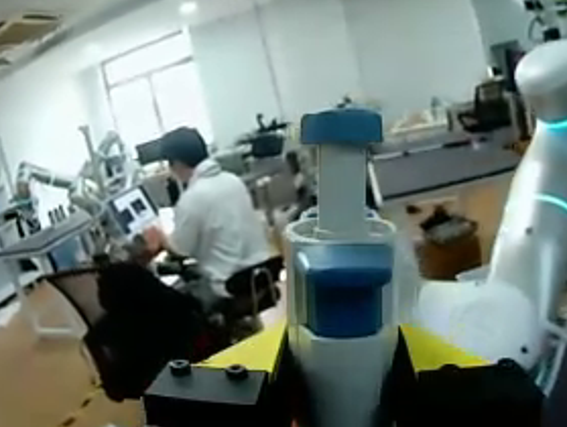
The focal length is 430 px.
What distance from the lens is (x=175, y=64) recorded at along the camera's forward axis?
5.51 m

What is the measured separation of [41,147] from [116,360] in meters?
4.55

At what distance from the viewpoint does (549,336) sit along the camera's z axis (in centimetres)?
35.4

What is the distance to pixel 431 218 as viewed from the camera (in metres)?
2.70

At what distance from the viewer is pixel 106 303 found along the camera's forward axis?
1.33m

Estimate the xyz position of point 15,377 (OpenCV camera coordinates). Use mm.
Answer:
(-1897, 1181, 2444)

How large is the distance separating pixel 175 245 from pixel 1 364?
206.7cm

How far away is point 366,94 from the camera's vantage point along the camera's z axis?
5.03 meters

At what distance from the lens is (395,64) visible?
483.0cm

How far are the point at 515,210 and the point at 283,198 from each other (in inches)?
146.40

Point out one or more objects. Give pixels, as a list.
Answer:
- pipette (340, 269)

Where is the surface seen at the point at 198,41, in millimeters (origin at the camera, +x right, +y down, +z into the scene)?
(-1156, -2188, 5222)

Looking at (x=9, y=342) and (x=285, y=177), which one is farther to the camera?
(x=285, y=177)

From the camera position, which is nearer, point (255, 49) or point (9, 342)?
point (9, 342)

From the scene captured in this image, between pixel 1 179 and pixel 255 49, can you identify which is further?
pixel 255 49

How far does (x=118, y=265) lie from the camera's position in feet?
4.01

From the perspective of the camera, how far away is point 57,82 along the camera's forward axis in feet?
17.45

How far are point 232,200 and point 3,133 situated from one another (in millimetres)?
4024
